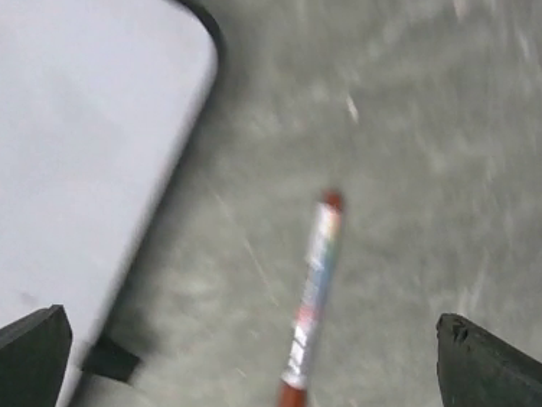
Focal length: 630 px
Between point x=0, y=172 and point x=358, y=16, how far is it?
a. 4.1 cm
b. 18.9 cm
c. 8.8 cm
b. 18.9 cm
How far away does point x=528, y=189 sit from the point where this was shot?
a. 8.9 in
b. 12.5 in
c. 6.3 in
b. 12.5 in
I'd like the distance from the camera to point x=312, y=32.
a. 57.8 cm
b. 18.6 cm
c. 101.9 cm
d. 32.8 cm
d. 32.8 cm
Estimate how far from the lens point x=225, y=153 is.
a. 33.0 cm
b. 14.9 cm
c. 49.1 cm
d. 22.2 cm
a. 33.0 cm
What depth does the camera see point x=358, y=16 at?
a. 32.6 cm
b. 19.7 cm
a. 32.6 cm
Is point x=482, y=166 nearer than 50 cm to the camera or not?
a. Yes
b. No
a. Yes
